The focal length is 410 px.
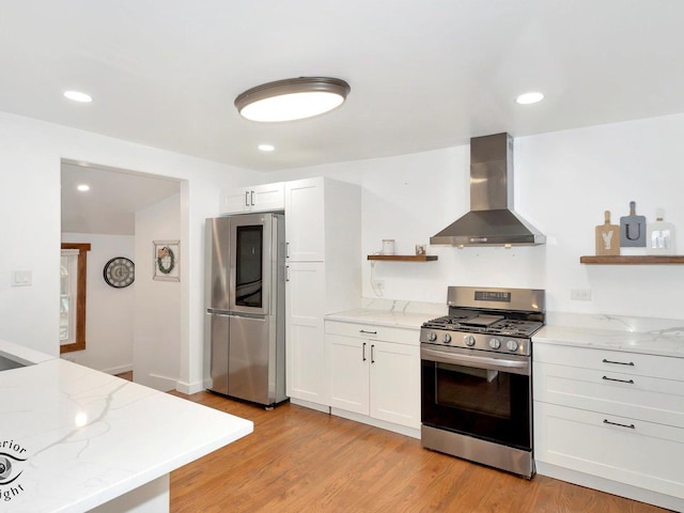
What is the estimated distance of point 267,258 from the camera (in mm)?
3750

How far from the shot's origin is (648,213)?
9.23ft

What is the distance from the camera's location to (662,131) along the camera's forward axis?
2.77 meters

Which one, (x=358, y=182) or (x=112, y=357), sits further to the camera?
(x=112, y=357)

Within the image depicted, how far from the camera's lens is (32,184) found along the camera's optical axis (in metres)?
2.93

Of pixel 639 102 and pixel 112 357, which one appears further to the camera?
pixel 112 357

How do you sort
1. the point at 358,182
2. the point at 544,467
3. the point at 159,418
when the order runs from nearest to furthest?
the point at 159,418, the point at 544,467, the point at 358,182

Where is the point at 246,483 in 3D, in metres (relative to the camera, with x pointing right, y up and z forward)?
(-0.59, -1.40, 2.54)

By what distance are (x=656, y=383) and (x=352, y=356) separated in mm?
2041

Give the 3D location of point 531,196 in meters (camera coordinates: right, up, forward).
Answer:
(1.49, 0.47, 3.23)

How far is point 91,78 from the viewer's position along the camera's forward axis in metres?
2.23

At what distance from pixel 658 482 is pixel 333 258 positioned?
2.64m

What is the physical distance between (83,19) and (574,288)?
3.31m

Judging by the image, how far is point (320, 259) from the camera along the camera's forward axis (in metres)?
3.67

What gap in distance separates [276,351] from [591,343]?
2512 millimetres

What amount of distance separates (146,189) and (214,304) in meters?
1.66

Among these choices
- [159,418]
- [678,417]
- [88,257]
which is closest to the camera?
[159,418]

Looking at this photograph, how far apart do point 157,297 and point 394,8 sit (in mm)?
4322

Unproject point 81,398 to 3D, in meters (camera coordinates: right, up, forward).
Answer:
(-0.88, -0.48, 1.39)

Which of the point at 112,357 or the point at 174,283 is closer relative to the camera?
the point at 174,283

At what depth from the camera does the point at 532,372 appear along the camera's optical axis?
2631 mm

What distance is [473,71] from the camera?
7.04 feet

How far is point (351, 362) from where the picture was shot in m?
3.47
